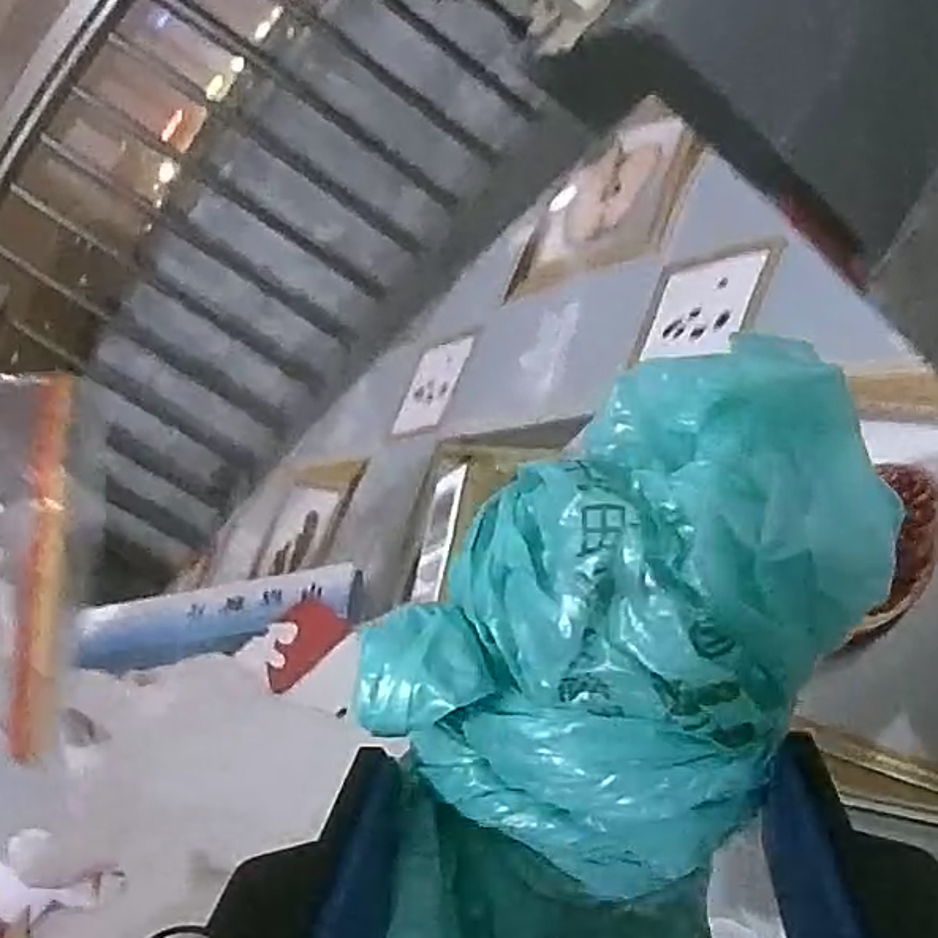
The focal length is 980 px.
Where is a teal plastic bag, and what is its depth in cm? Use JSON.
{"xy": [635, 619], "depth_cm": 9.8}
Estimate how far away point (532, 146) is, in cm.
217.5
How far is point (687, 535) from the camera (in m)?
0.097
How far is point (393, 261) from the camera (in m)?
2.428
